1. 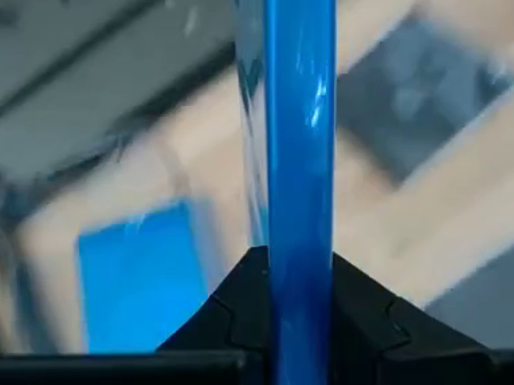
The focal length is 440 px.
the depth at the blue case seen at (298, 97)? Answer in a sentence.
Seen from the camera, the blue case seen at (298, 97) lies at a depth of 2.8 inches.
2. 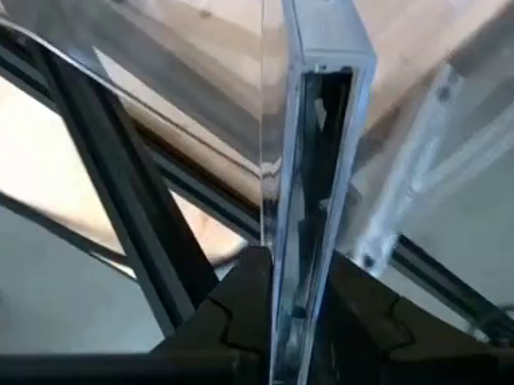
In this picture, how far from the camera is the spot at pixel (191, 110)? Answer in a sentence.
Measured from the camera, the spot at pixel (191, 110) is 11.1 inches away.
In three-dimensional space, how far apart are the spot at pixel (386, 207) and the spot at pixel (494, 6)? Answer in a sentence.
A string stretched from the spot at pixel (386, 207) to the spot at pixel (494, 6) would measure 5.8 inches.
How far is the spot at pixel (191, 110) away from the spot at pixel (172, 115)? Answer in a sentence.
Measured point to point, the spot at pixel (191, 110) and the spot at pixel (172, 115) are 0.5 inches apart.
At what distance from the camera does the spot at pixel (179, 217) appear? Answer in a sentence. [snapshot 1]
Relative to the camera, the spot at pixel (179, 217) sits at a depth of 15.7 inches.
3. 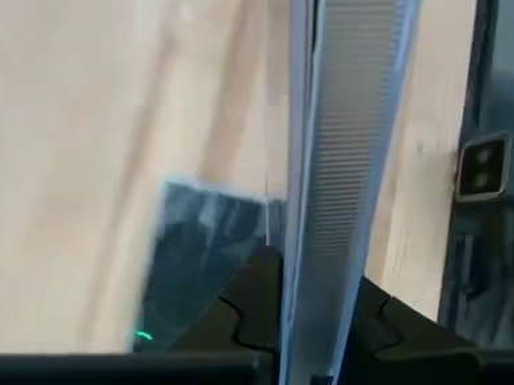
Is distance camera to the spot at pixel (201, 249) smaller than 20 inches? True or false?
True
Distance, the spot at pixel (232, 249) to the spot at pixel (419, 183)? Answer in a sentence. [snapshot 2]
The spot at pixel (232, 249) and the spot at pixel (419, 183) are 6.9 inches apart.
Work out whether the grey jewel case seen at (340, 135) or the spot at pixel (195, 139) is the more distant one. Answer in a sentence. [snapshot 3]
Between the grey jewel case seen at (340, 135) and the spot at pixel (195, 139), the object deeper in the scene is the spot at pixel (195, 139).
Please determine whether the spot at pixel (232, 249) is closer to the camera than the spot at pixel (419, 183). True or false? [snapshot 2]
False
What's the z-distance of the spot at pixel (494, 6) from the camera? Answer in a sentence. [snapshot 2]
From where the picture was taken, the spot at pixel (494, 6) is about 10.6 inches away.
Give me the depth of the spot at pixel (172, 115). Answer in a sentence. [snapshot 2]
Looking through the camera, the spot at pixel (172, 115) is about 11.1 inches away.
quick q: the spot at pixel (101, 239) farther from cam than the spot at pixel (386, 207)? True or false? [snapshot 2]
True
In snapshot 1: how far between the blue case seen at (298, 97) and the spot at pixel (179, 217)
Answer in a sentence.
The blue case seen at (298, 97) and the spot at pixel (179, 217) sit about 13.4 inches from each other.
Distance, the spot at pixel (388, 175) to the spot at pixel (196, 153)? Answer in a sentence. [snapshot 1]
Measured in 3D, the distance from the spot at pixel (388, 175) to the spot at pixel (196, 153) is 7.2 inches.
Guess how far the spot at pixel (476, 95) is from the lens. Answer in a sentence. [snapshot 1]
The distance between the lens and the spot at pixel (476, 95) is 15.0 inches.
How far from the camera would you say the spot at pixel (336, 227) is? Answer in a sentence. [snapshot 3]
Measured from the camera, the spot at pixel (336, 227) is 2.4 inches away.
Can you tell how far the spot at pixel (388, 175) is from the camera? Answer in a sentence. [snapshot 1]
The range from the camera to the spot at pixel (388, 175) is 15.0 inches.
